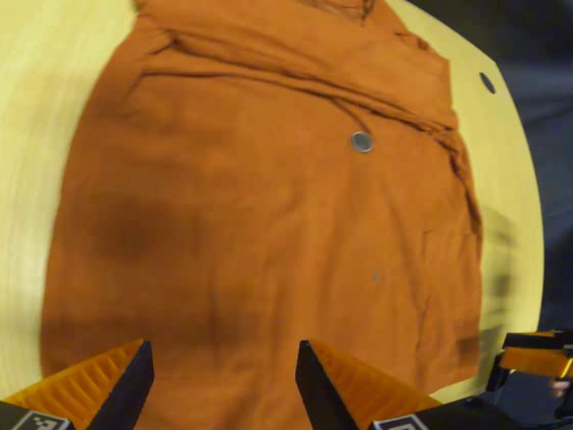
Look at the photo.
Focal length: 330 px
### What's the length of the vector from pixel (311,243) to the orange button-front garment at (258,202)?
about 5.4cm

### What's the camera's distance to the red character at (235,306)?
There isn't a red character in this view.

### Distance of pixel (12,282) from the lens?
about 15.1cm

